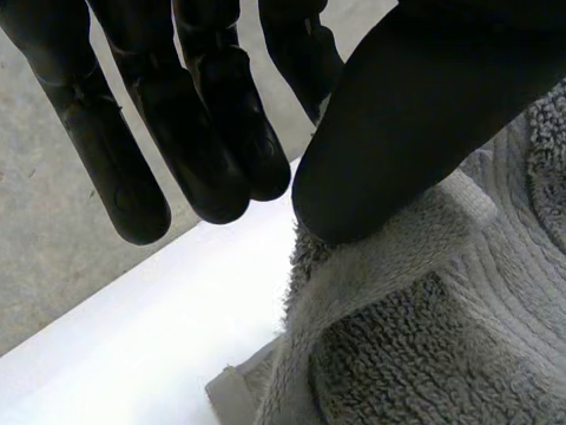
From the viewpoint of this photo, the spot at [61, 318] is 51.5 cm away.
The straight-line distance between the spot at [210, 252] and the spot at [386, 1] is 48.4 cm.
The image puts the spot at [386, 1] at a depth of 70.5 cm.
